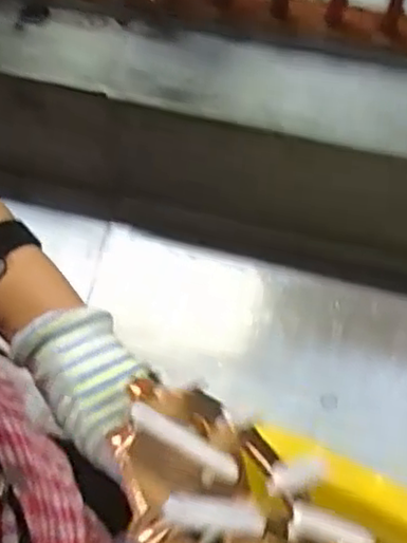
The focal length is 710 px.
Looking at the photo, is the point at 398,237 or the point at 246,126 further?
the point at 398,237

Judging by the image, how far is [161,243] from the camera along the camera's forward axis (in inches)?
30.69

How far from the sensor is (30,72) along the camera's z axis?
659mm

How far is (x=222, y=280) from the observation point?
0.779 metres

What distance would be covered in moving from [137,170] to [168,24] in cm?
15.8

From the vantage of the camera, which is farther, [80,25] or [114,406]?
[80,25]

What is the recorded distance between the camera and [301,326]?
777mm

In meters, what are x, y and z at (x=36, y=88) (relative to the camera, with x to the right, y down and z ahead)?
(-0.164, -0.180, 0.674)

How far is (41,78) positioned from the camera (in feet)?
2.162

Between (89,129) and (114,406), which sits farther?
(89,129)

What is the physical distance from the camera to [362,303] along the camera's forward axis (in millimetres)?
763

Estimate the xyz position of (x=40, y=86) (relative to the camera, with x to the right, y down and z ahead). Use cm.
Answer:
(-15.9, -18.1, 67.0)

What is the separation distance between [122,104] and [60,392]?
370 mm

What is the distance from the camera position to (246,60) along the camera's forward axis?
64.9 cm

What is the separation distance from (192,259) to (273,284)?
0.090m

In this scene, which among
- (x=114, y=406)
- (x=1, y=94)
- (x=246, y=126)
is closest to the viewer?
(x=114, y=406)

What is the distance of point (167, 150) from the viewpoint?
0.694 metres

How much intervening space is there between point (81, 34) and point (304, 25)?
218 millimetres

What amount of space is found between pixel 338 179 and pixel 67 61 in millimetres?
284

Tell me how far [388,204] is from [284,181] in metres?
0.098

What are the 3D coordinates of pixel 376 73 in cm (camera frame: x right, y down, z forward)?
(15.7, -18.0, 64.3)

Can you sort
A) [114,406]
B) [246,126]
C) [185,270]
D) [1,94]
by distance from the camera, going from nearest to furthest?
[114,406]
[246,126]
[1,94]
[185,270]

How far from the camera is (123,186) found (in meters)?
0.780
